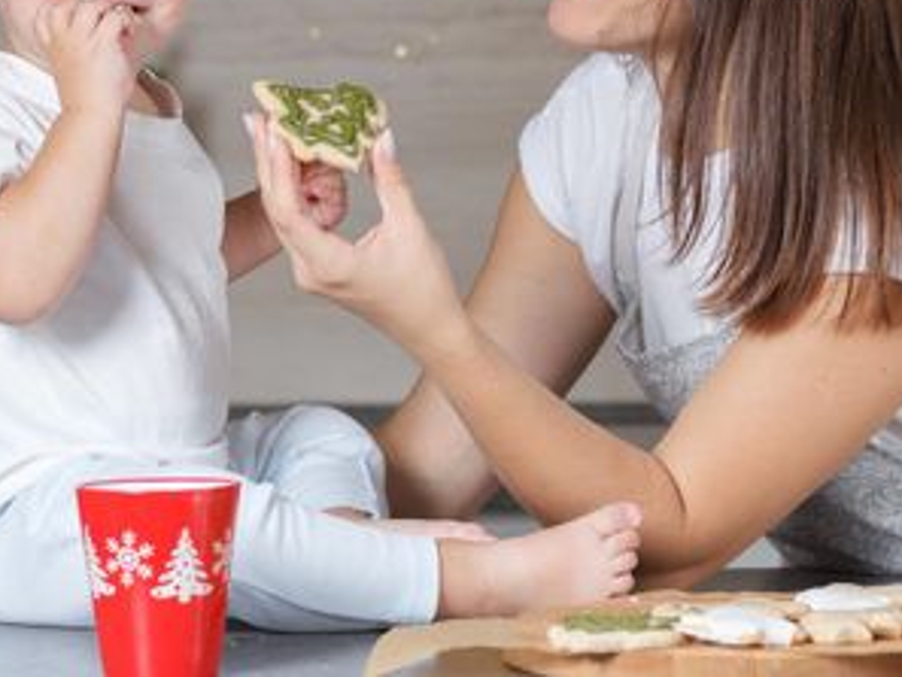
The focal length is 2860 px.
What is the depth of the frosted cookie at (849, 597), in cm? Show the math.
Edge pixels: (793, 600), (892, 598)
Real size ≈ 4.6 cm
Size in pixels = √((892 − 793)² + (600 − 598)²) = 99 px
Distance = focal length × real size / size in pixels = 2860 × 4.6 / 99 = 132.9 cm
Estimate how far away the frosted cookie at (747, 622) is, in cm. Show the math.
Edge pixels: (675, 628), (800, 629)
Real size ≈ 5.6 cm
Size in pixels = √((800 − 675)² + (629 − 628)²) = 125 px
Distance = focal length × real size / size in pixels = 2860 × 5.6 / 125 = 128.1 cm
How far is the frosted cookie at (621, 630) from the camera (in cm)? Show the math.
Edge pixels: (545, 637), (680, 634)
Real size ≈ 6.1 cm
Size in pixels = √((680 − 545)² + (637 − 634)²) = 135 px
Distance = focal length × real size / size in pixels = 2860 × 6.1 / 135 = 129.2 cm
